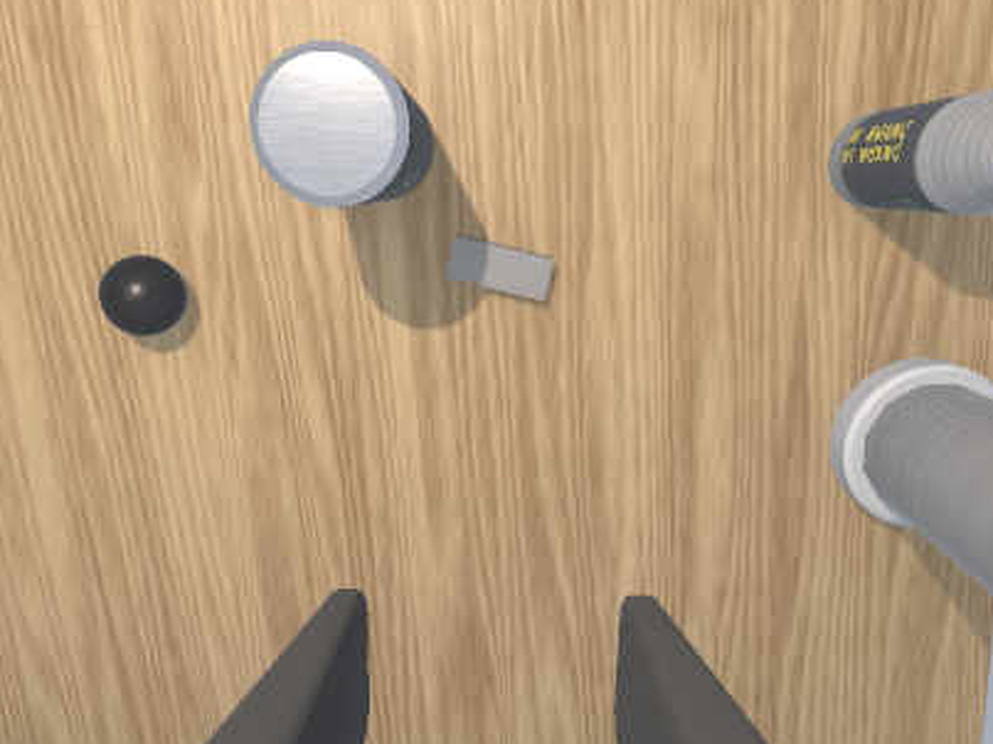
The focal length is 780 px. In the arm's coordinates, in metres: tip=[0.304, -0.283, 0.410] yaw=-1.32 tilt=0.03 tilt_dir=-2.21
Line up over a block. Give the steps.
Block: at (498, 267)
Where the gripper would land: (488, 288)
Gap right in the image: about 0.005 m
Gap up in the image: about 0.013 m
Image right, in the arm's axes = (cos(yaw), sin(yaw)) = (cos(-1.32), sin(-1.32)) = (0.248, -0.969)
Image up, in the arm's axes = (-sin(yaw), cos(yaw)) = (0.969, 0.248)
Move = gap right * image right + gap up * image up = 0.005 * (0.248, -0.969) + 0.013 * (0.969, 0.248) = (0.014, -0.002) m
Target = tip + move = (0.304, -0.283) + (0.014, -0.002) = (0.318, -0.285) m
Distance to move = sqrt(0.014^2 + (-0.002)^2) = 0.014 m
Already lined up (within 0.02 m)? 0.014 < 0.02, so yes
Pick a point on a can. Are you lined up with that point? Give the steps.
Can: at (338, 126)
Where the gripper would land: (488, 288)
Gap right in the image: about -0.049 m
Gap up in the image: about 0.070 m
Image right, in the arm's axes = (cos(yaw), sin(yaw)) = (cos(-1.32), sin(-1.32)) = (0.248, -0.969)
Image up, in the arm's axes = (-sin(yaw), cos(yaw)) = (0.969, 0.248)
Move = gap right * image right + gap up * image up = -0.049 * (0.248, -0.969) + 0.070 * (0.969, 0.248) = (0.056, 0.065) m
Target = tip + move = (0.304, -0.283) + (0.056, 0.065) = (0.360, -0.218) m
Distance to move = sqrt(0.056^2 + 0.065^2) = 0.086 m
Lined up (within 0.02 m)? 0.086 >= 0.02, so no
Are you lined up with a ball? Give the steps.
Ball: at (144, 296)
Where the gripper would land: (488, 288)
Gap right in the image: about -0.160 m
Gap up in the image: about 0.000 m
Image right, in the arm's axes = (cos(yaw), sin(yaw)) = (cos(-1.32), sin(-1.32)) = (0.248, -0.969)
Image up, in the arm's axes = (-sin(yaw), cos(yaw)) = (0.969, 0.248)
Move = gap right * image right + gap up * image up = -0.160 * (0.248, -0.969) + 0.000 * (0.969, 0.248) = (-0.040, 0.155) m
Target = tip + move = (0.304, -0.283) + (-0.040, 0.155) = (0.264, -0.128) m
Distance to move = sqrt((-0.040)^2 + 0.155^2) = 0.160 m
Lined up (within 0.02 m)? 0.160 >= 0.02, so no
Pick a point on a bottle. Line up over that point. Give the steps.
Bottle: at (972, 153)
Where the gripper would land: (488, 288)
Gap right in the image: about 0.175 m
Gap up in the image: about 0.066 m
Image right, in the arm's axes = (cos(yaw), sin(yaw)) = (cos(-1.32), sin(-1.32)) = (0.248, -0.969)
Image up, in the arm's axes = (-sin(yaw), cos(yaw)) = (0.969, 0.248)
Move = gap right * image right + gap up * image up = 0.175 * (0.248, -0.969) + 0.066 * (0.969, 0.248) = (0.107, -0.153) m
Target = tip + move = (0.304, -0.283) + (0.107, -0.153) = (0.411, -0.436) m
Distance to move = sqrt(0.107^2 + (-0.153)^2) = 0.187 m
Already lined up (within 0.02 m)? 0.187 >= 0.02, so no
